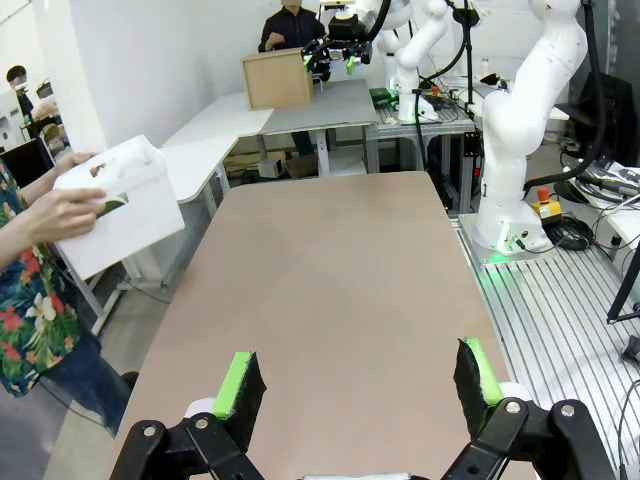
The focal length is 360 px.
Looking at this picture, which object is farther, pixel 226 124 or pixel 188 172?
pixel 226 124

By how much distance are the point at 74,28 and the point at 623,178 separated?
251.0 cm

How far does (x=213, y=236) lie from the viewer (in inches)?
34.86

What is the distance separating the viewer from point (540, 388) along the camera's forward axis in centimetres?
57.4

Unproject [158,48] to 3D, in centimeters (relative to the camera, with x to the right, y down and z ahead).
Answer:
(-119.8, -145.5, 218.8)

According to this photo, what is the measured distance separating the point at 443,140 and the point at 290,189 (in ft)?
5.467

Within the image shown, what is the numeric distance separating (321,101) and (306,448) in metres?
2.173

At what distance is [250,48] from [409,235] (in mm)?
3135

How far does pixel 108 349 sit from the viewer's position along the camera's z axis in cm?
182.2

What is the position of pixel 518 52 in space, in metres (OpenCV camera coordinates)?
(2.032, -2.013, 2.978)

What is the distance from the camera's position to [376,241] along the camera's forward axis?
30.74 inches

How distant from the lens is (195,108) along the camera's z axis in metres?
2.859

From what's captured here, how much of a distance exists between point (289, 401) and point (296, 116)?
5.947 ft

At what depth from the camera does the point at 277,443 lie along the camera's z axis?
1.440 ft

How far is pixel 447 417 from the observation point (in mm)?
439

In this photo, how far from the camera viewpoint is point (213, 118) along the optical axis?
2277mm

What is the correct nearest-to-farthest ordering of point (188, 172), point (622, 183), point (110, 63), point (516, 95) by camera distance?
point (516, 95), point (622, 183), point (188, 172), point (110, 63)

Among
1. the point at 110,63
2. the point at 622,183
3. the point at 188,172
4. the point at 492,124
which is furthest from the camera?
the point at 110,63

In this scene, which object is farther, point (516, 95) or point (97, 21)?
point (97, 21)

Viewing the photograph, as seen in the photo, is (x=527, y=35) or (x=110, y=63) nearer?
(x=110, y=63)

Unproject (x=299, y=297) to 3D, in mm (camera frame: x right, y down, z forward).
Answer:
(-42, 94, 673)

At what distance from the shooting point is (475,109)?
1.931 metres

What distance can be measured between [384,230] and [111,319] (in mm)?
1994
